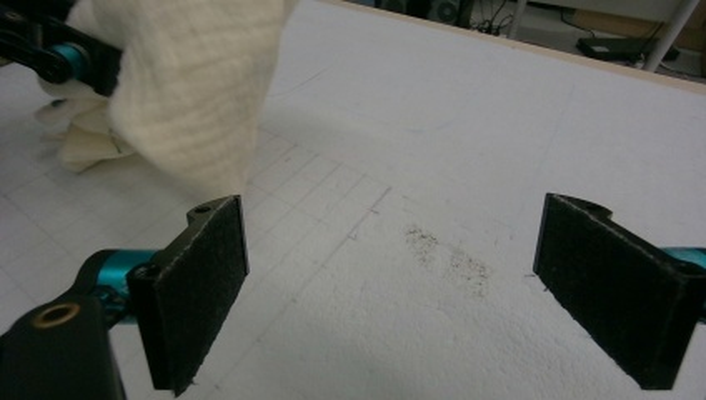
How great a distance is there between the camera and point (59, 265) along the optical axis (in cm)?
18.8

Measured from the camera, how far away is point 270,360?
15.6 centimetres

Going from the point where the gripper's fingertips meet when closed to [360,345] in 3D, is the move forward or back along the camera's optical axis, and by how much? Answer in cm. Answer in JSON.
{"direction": "forward", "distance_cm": 4.8}

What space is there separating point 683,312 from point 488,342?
110mm

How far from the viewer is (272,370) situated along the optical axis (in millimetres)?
153

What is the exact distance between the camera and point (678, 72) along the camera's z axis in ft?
5.673

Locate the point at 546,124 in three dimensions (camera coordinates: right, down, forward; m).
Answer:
(0.153, -0.059, 0.283)

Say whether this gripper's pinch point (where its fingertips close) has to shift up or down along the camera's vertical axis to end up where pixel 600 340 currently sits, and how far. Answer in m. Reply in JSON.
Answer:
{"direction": "down", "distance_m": 0.024}

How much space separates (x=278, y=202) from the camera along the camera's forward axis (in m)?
0.221

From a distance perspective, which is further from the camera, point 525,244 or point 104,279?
point 525,244

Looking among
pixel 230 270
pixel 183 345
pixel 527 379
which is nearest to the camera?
pixel 183 345

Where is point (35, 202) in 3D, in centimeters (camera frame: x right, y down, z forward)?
(-19.4, 0.2, 22.0)

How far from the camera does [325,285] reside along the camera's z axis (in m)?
0.181

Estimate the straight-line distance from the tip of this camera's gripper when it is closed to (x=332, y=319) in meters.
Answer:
0.077

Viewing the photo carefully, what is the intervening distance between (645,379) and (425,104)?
262 millimetres

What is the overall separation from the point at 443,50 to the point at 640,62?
6.369 ft

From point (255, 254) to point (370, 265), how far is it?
62mm

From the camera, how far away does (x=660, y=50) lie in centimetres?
145.9

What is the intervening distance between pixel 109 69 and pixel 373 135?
166 mm

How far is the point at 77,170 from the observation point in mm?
238

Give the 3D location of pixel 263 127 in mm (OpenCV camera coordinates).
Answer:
(-68, -55, 277)

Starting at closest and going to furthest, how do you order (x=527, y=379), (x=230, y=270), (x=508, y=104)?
1. (x=230, y=270)
2. (x=527, y=379)
3. (x=508, y=104)

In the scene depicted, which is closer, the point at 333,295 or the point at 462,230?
the point at 333,295

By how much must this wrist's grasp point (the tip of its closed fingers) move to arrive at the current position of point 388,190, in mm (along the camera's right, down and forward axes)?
(14, -12, 117)

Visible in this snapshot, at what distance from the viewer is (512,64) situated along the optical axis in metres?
0.357

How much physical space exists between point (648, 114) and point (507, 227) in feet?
0.644

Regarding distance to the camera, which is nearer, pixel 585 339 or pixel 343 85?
pixel 585 339
